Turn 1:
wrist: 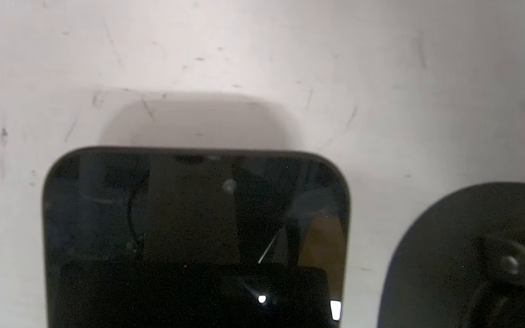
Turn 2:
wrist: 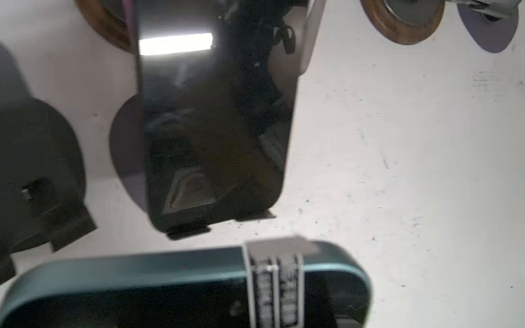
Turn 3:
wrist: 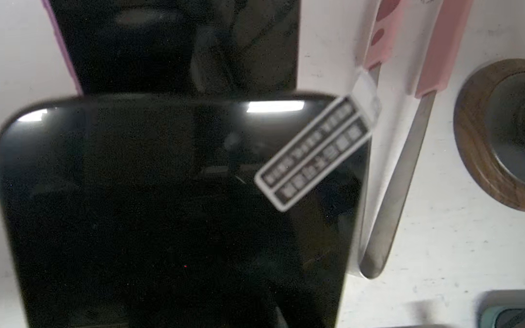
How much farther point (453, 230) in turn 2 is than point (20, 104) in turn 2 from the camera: 22.6 centimetres.
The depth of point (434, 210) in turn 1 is 10.9 centimetres.
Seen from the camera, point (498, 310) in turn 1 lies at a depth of 10.5 centimetres.
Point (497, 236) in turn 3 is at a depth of 23.7 centimetres.
